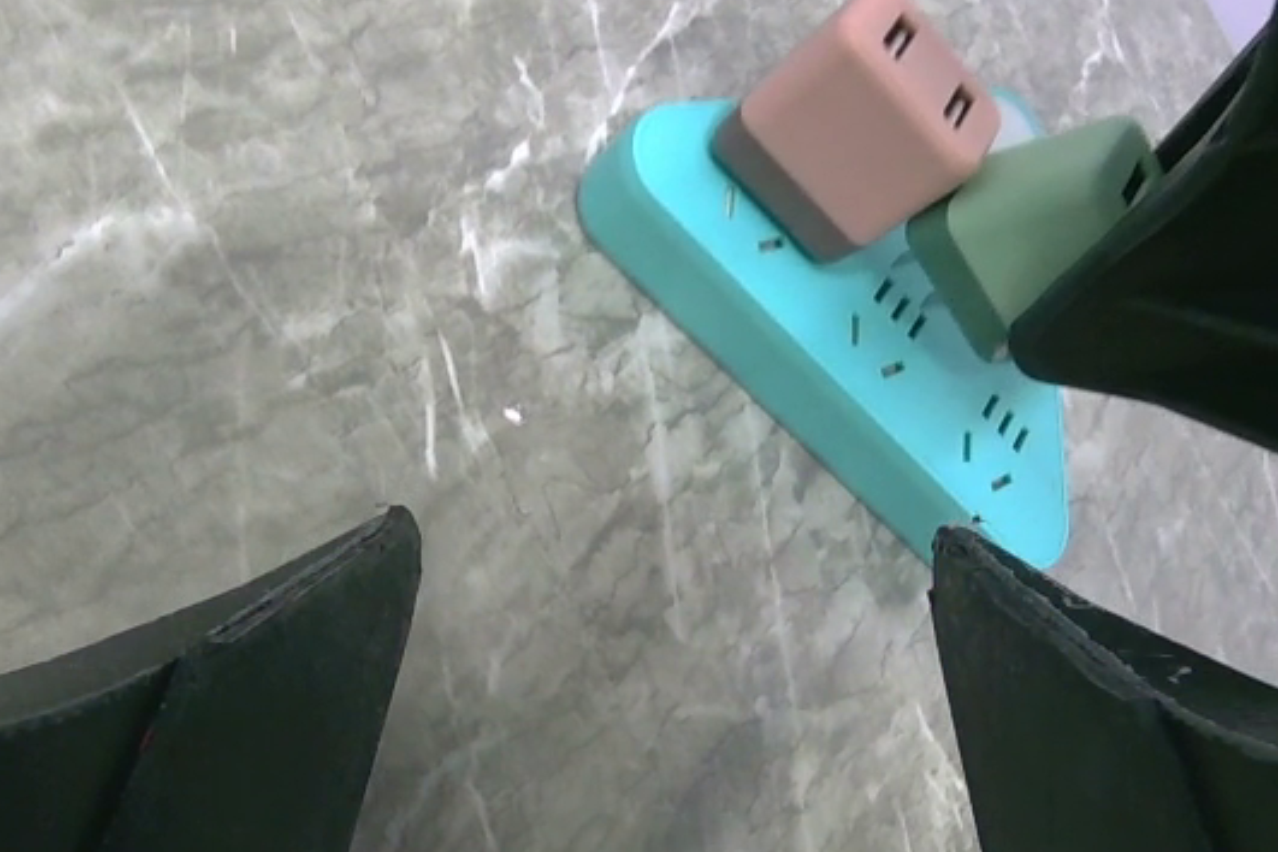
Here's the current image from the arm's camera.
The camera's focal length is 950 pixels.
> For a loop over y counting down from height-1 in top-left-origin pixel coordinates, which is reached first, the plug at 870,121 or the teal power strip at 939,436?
The teal power strip.
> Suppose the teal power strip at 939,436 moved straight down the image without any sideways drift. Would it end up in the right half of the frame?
Yes.
